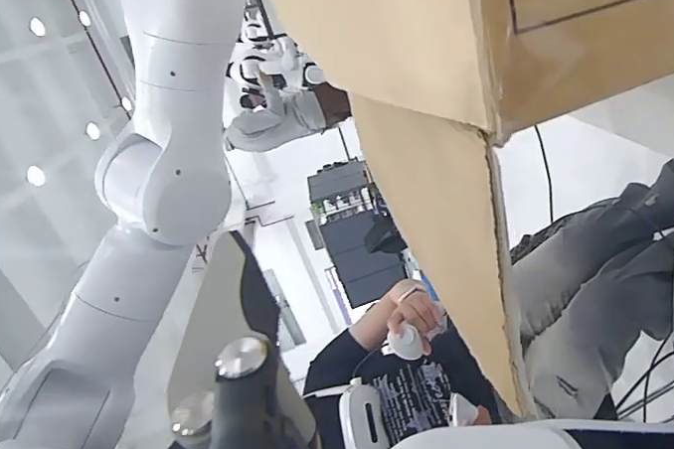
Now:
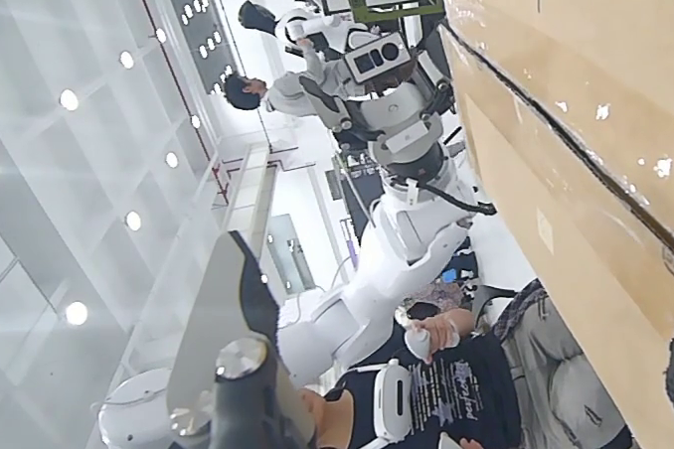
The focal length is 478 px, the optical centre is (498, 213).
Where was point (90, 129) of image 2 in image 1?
[60, 204]
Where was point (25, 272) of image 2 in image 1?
[0, 356]
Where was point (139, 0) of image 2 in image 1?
[102, 72]
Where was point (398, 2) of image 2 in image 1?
hidden
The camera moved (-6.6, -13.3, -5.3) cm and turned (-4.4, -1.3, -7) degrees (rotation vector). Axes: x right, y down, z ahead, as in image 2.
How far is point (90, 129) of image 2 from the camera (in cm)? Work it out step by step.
In image 1: (60, 204)
Lens distortion: too large to triangulate
Depth by eye ≈ 487.6 cm
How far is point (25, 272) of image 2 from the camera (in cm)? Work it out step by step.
In image 1: (0, 356)
Lens distortion: too large to triangulate
Depth by eye ≈ 396.1 cm
